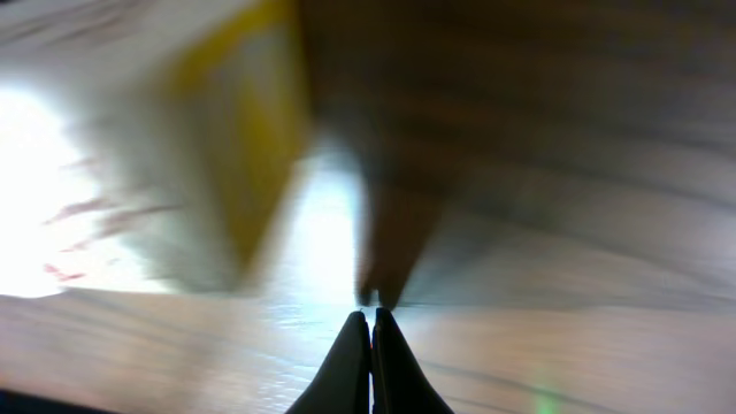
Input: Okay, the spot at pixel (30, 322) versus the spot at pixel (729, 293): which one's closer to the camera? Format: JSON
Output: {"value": "spot at pixel (729, 293)"}
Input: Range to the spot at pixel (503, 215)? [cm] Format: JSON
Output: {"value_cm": 6.9}
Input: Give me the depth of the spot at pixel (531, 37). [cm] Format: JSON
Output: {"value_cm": 4.7}
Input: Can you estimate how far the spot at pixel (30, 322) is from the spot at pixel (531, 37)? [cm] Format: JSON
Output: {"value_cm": 18.5}
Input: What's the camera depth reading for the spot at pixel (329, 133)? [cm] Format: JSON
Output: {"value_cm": 6.1}
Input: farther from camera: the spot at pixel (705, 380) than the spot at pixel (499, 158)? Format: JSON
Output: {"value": true}
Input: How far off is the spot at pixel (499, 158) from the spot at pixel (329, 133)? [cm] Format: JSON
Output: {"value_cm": 2.8}
